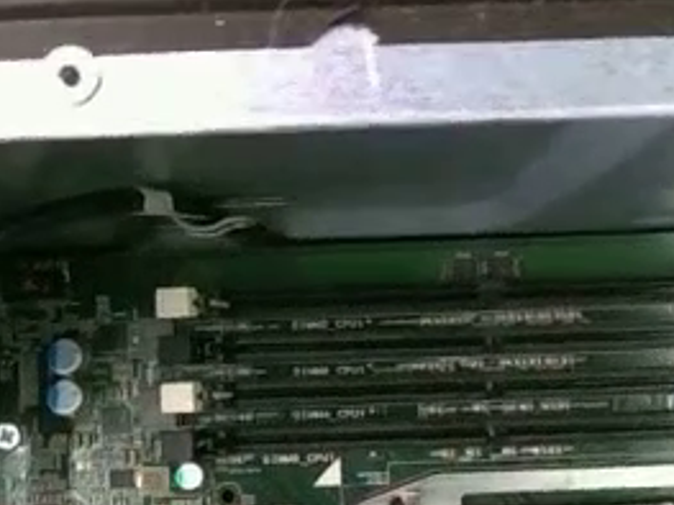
(1) Pixel (x=552, y=75) closer than pixel (x=375, y=406)? Reply YES or NO.
Solution: YES.
(2) Can you tell how far pixel (x=62, y=219) is from the camera, in centimetres?
Solution: Approximately 17.7 cm.
(3) what depth is pixel (x=565, y=475) at
Use centimetres.
Solution: Approximately 22.8 cm.
(4) Work out how far pixel (x=503, y=98) is from the camera's viewpoint. Use centimetres.
Solution: Approximately 8.6 cm.
(5) For this image, determine the depth of pixel (x=606, y=180). Use centimetres.
Solution: Approximately 18.0 cm.
(6) Work out how far pixel (x=139, y=434) is from pixel (x=552, y=75). Use centimetres.
Solution: Approximately 16.4 cm.
(7) Is pixel (x=139, y=434) more distant from the camera than 53 cm? Reply YES or NO.
Solution: NO.
(8) Give an estimate of the distance between pixel (x=606, y=180) and pixel (x=565, y=475). Use centimetres.
Solution: Approximately 7.9 cm.
